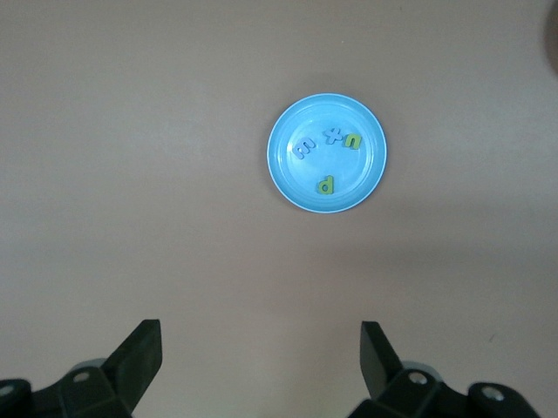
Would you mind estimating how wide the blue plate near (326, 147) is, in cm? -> About 19.8 cm
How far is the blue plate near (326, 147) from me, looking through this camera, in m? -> About 0.582 m
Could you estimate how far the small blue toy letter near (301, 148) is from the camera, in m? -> About 0.582 m
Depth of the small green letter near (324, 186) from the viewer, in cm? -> About 58.9 cm
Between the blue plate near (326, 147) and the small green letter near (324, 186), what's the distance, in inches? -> About 2.7 in
